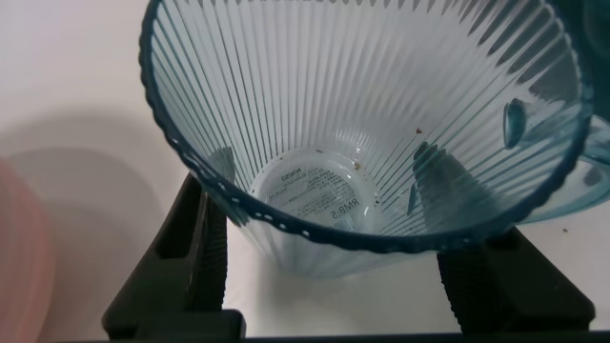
Q: Verify: pixel (151, 274) has smaller depth from the camera than pixel (106, 200).
A: Yes
Q: What is the depth value of pixel (96, 184)?
A: 7.2 inches
Q: Give me the depth of pixel (297, 195).
A: 6.4 inches
Q: Give the depth of pixel (135, 219) relative to the camera.
A: 6.8 inches
Q: What distance separates pixel (103, 277) from the camera?
A: 6.2 inches
Q: Not the pixel distance, the real one: how far is pixel (106, 200) from pixel (107, 242)?
A: 1.0 inches
Q: How far into the scene is pixel (107, 242), counting from the camera?
A: 6.5 inches
Q: how far away is pixel (151, 274) from pixel (297, 195)
A: 3.9 inches
